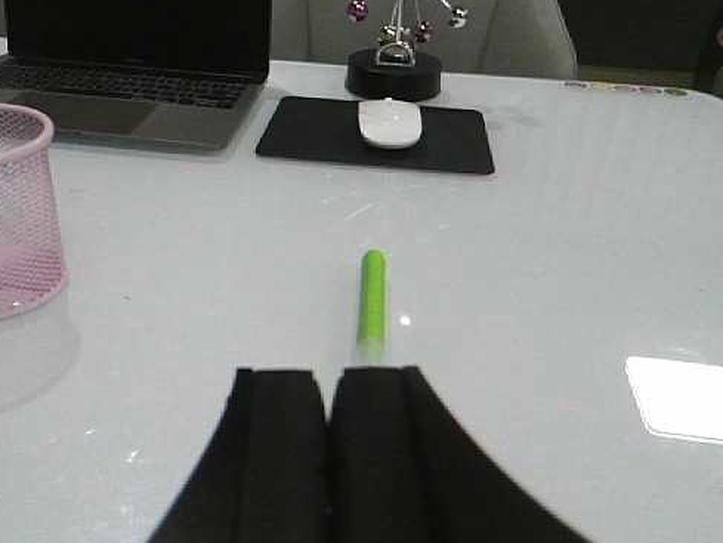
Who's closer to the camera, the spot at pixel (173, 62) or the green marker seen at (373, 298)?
the green marker seen at (373, 298)
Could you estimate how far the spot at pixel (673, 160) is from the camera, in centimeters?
67.6 centimeters
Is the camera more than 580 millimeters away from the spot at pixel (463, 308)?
no
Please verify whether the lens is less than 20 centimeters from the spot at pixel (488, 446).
no
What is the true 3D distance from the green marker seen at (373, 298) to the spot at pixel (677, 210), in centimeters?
29.4 centimeters
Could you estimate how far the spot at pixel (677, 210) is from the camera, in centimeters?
58.5 centimeters
